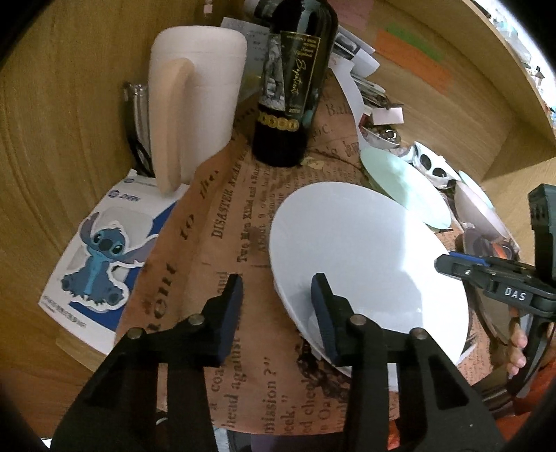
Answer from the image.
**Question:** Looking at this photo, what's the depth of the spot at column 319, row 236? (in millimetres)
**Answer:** That's 163 mm.

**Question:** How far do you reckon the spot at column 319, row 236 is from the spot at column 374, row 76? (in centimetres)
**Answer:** Close to 40.1 cm.

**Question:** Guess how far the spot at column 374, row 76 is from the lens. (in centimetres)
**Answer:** 33.3 cm.

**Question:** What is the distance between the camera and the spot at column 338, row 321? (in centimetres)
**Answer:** That's 7.8 cm.

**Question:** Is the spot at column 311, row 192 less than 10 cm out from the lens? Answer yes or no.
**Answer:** No.

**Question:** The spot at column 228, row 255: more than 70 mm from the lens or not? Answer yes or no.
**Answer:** Yes.

